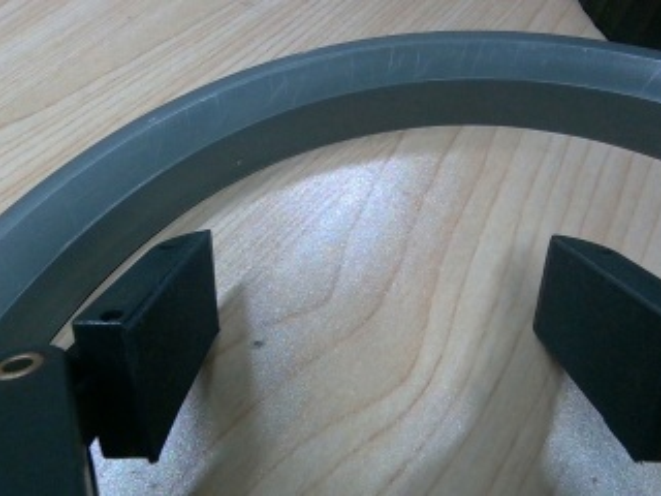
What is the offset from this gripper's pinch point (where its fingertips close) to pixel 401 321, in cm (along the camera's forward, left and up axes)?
(-1.0, -0.5, -0.9)

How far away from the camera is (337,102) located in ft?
0.375

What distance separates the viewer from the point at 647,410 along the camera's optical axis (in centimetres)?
6.4

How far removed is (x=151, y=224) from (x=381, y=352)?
0.206ft

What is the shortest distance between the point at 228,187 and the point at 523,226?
0.078m

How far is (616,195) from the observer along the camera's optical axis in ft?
0.392

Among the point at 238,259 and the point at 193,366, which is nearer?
the point at 193,366

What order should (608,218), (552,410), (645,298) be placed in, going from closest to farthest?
(645,298), (552,410), (608,218)

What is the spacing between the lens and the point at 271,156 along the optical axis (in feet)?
0.397

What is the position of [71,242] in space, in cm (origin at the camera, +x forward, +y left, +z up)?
(9.3, 5.3, 0.1)

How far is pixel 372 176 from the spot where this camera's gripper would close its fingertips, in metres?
0.028

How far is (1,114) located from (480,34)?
13.9cm

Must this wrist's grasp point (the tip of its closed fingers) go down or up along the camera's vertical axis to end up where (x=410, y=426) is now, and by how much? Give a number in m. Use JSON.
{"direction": "down", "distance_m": 0.030}

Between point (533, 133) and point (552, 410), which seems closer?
point (552, 410)

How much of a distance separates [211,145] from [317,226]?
3.2 cm

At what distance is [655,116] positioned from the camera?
0.117m

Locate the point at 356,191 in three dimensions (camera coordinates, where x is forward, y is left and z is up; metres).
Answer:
(0.120, -0.007, 0.015)

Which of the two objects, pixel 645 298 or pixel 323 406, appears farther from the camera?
pixel 323 406

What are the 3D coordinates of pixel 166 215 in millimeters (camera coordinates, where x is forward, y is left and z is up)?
(112, 41, 8)

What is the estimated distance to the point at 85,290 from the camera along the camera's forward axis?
10.2 centimetres

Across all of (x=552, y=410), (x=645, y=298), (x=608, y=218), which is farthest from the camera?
(x=608, y=218)

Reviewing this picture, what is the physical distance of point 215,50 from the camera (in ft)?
0.477

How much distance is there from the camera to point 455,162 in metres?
0.124

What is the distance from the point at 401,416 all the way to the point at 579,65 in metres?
0.099

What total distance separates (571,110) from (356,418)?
0.327 feet

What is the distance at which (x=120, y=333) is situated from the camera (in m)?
0.060

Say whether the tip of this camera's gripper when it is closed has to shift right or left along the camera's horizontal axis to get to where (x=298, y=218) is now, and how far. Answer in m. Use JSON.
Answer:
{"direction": "left", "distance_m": 0.019}
